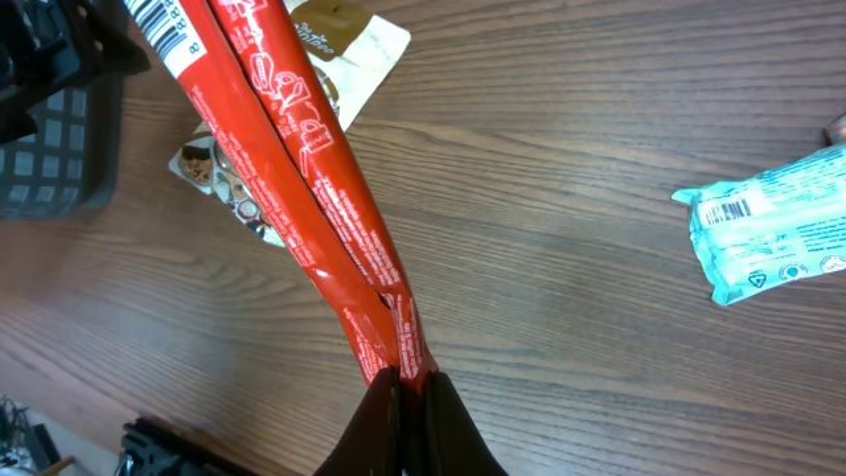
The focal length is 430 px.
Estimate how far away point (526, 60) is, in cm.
33.3
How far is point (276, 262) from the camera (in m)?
0.42
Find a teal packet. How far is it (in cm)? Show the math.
Location: (768, 220)
Opposite edges: (760, 174), (790, 281)
Apparent span = √((790 - 760)² + (281 - 174)²) = 111 px
Actual span ≈ 6.6 cm
Distance from the camera = focal length × actual span / apparent span = 430 × 6.6 / 111 = 25.6 cm
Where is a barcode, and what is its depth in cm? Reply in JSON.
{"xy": [730, 210], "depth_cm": 26.7}
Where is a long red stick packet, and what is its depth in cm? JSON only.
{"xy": [177, 24], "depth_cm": 7.2}
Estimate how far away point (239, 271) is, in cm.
44.1
